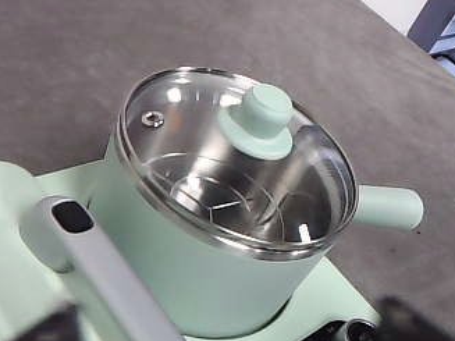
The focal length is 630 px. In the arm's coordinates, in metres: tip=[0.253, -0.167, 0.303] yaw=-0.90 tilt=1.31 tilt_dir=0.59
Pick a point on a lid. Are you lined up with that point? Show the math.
Lid: at (234, 160)
Spot straight below the gripper: below the picture
Error right in the picture ≈ 0.039 m
Error up in the picture ≈ 0.226 m
Picture right, in the arm's axes = (cos(yaw), sin(yaw)) = (cos(-0.90), sin(-0.90)) = (0.622, -0.783)
Picture up, in the arm's axes = (-sin(yaw), cos(yaw)) = (0.783, 0.622)
Move = error right · picture right + error up · picture up = 0.039 · (0.622, -0.783) + 0.226 · (0.783, 0.622) = (0.201, 0.110) m
New position = tip + move = (0.253, -0.167) + (0.201, 0.110) = (0.454, -0.057) m
Distance to move = √(0.201² + 0.110²) = 0.229 m
Lined up (within 0.02 m)? 0.229 ≥ 0.02, so no
